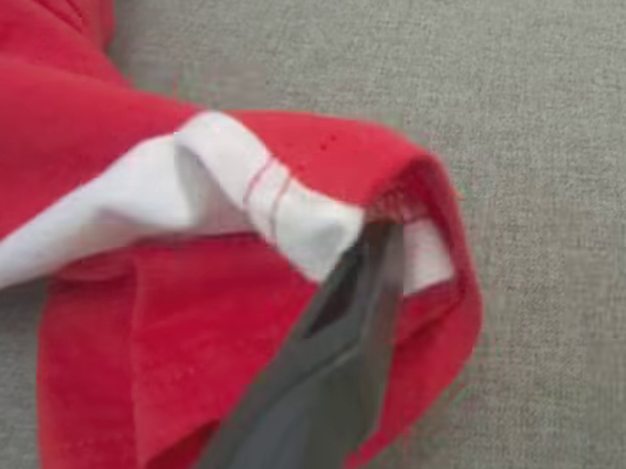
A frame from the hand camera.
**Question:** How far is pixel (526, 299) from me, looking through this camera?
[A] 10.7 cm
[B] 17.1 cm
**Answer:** [B] 17.1 cm

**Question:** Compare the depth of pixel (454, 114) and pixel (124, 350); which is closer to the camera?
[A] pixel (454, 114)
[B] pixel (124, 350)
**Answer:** [B] pixel (124, 350)

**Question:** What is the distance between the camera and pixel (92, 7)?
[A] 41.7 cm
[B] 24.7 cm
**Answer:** [B] 24.7 cm

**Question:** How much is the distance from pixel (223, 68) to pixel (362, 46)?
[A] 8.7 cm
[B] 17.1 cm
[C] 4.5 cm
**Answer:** [C] 4.5 cm

